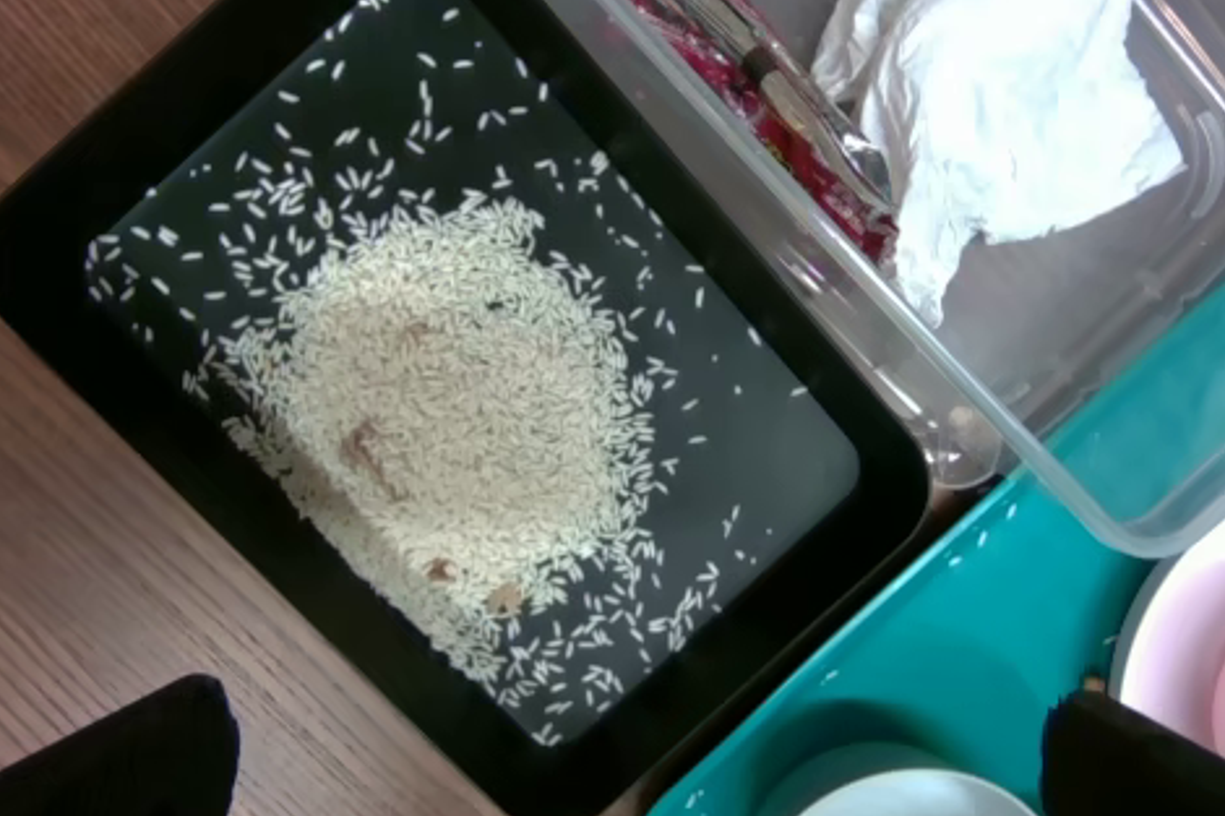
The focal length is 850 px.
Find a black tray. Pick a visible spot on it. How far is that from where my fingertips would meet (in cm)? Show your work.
Where the fingertips would meet: pixel (636, 724), depth ~ 9.5 cm
Black tray: pixel (551, 786), depth ~ 31.7 cm
Forward = object depth - fingertip depth = 31.7 - 9.5 = 22.2 cm
Right of the fingertips ~ -3.4 cm
Down from the fingertips ~ 10.2 cm
Straight-line distance = sqrt(forward**2 + right**2 + down**2) = sqrt(22.2**2 + (-3.4)**2 + 10.2**2) = 24.7 cm
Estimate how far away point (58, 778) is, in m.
0.068
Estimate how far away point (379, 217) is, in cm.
29.9
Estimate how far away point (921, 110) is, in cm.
27.7
